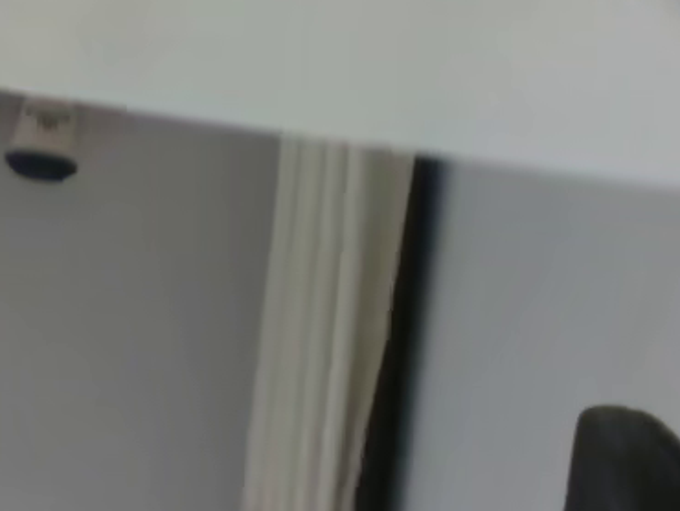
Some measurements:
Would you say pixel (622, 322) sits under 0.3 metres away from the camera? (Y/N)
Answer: N
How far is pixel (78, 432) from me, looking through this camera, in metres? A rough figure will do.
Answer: Maybe 1.22 metres.
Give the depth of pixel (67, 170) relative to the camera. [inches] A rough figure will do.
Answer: Roughly 47 inches from the viewpoint.
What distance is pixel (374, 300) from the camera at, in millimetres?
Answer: I'd estimate 1041 millimetres.
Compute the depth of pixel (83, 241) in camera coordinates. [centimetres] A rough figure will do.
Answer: I'd say 121 centimetres.
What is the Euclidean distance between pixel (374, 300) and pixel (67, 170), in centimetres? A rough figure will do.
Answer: Roughly 39 centimetres in a straight line.
